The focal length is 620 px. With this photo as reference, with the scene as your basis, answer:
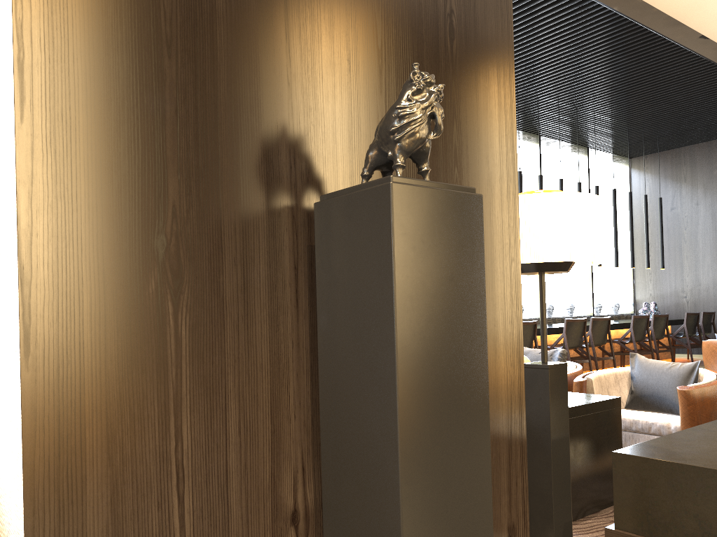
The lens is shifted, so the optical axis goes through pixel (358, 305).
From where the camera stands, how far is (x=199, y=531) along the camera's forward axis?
1141mm

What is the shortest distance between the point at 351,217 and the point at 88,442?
1.97 ft

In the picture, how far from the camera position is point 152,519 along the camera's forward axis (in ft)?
3.57

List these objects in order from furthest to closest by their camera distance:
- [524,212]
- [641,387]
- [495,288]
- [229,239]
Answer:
1. [641,387]
2. [524,212]
3. [495,288]
4. [229,239]

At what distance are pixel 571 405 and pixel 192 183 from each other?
225 cm

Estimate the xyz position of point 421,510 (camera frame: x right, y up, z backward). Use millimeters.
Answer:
(110, -362, -1089)

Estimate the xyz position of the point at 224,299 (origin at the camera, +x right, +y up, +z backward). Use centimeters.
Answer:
(-26, 1, -118)

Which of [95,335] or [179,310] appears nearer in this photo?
[95,335]

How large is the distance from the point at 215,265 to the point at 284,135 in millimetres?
317

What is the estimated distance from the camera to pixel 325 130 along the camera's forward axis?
1342mm

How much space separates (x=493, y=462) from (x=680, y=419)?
6.54ft

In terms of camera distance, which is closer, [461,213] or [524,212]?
[461,213]

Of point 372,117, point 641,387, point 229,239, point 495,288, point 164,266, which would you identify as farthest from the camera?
point 641,387

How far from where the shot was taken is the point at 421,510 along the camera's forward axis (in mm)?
1090

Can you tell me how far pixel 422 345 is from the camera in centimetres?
110

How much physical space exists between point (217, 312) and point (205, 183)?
25cm

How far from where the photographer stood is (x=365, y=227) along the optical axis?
1124mm

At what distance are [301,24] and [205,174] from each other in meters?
0.41

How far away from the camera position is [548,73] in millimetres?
7927

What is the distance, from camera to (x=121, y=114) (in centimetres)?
107

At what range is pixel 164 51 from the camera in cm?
112

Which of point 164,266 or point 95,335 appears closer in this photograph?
point 95,335

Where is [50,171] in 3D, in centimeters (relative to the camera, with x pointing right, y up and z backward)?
(-50, 22, -100)
